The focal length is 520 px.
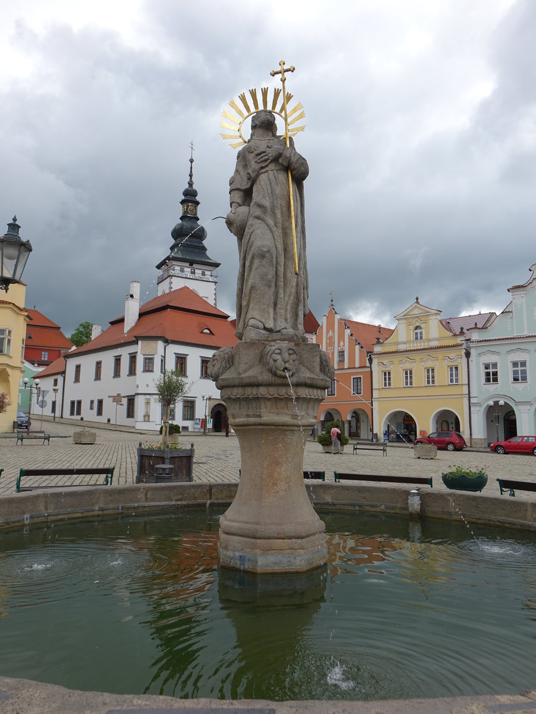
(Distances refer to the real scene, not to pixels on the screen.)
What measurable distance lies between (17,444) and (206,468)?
12.4m

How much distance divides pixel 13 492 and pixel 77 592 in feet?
14.8

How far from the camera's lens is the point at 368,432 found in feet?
136

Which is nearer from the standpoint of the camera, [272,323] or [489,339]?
[272,323]

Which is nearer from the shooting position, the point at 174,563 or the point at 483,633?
the point at 483,633

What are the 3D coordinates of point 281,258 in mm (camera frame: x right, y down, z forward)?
(138, -1017, 5395)

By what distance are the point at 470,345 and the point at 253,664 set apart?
34801mm

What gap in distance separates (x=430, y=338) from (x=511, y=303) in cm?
581

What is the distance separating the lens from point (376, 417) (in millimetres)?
39438

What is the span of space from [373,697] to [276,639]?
830 millimetres

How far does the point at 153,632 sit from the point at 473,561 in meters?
3.11

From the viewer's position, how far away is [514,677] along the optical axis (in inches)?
108

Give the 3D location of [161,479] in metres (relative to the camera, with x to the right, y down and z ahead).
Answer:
(-1.92, 2.19, 9.38)

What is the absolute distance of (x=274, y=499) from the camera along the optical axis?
15.1 ft

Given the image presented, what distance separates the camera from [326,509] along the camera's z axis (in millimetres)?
7293

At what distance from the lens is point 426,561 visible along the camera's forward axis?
195 inches

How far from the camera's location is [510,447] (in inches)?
1084

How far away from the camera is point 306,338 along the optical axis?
537 cm

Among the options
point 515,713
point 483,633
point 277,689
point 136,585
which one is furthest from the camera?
point 136,585

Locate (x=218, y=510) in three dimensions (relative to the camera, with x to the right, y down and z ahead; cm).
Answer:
(-69, 213, 727)

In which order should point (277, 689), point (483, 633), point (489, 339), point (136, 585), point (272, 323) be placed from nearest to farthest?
point (277, 689) → point (483, 633) → point (136, 585) → point (272, 323) → point (489, 339)

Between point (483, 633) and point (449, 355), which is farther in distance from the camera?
point (449, 355)

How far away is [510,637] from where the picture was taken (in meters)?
3.23
